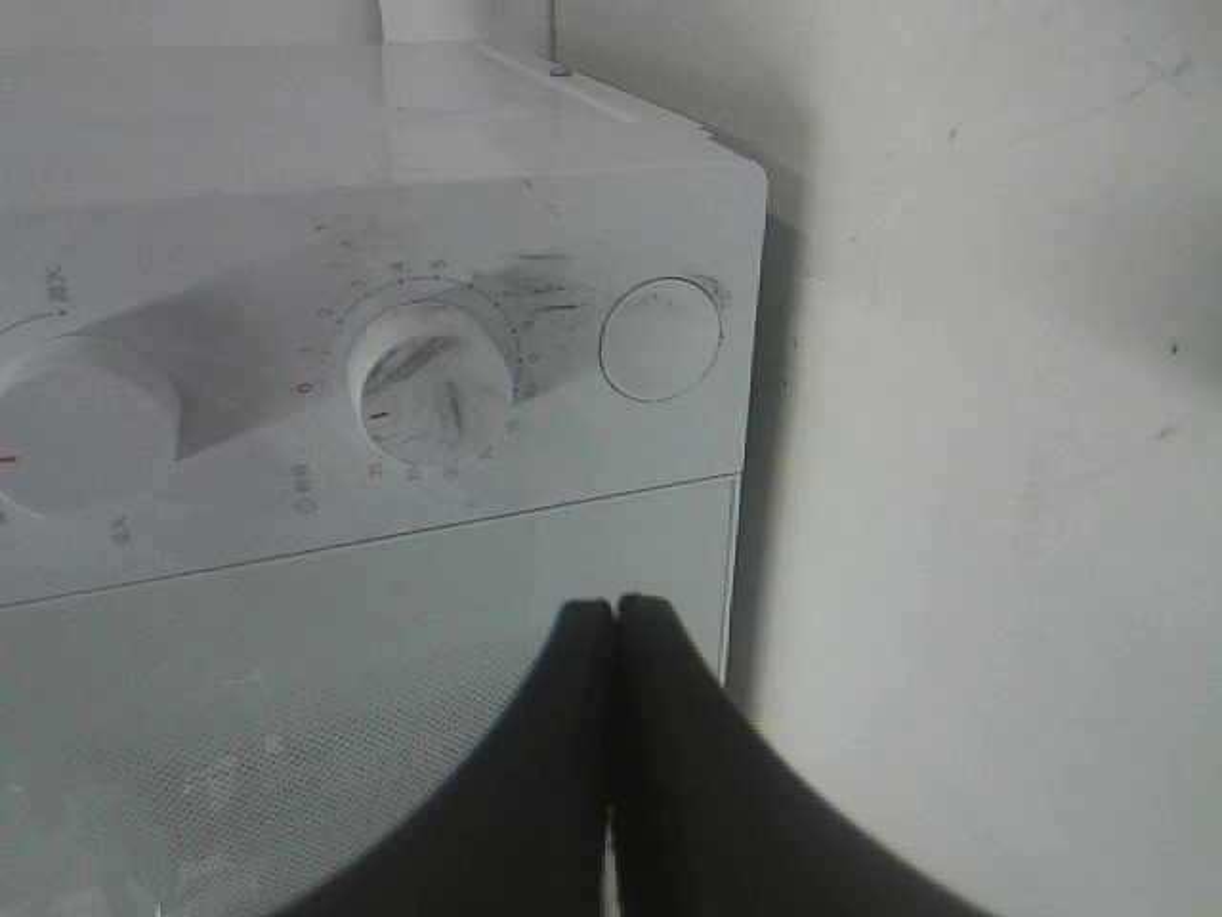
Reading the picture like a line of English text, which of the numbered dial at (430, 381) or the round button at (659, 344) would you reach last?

the round button

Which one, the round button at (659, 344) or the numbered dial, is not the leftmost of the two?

the round button

